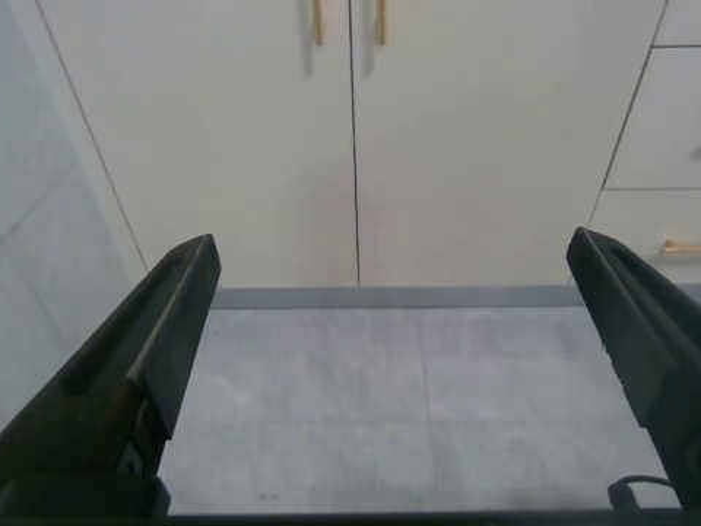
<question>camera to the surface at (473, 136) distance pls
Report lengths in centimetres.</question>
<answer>Approximately 73.9 centimetres.</answer>
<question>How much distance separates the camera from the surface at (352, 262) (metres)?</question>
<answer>Looks like 0.914 metres.</answer>
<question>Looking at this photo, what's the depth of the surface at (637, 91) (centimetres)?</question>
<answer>Estimated at 68.5 centimetres.</answer>
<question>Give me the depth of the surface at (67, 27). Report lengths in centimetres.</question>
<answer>Roughly 64.0 centimetres from the viewpoint.</answer>
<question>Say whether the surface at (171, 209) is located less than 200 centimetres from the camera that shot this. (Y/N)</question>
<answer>Y.</answer>
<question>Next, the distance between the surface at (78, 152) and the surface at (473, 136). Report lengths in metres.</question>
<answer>About 0.631 metres.</answer>
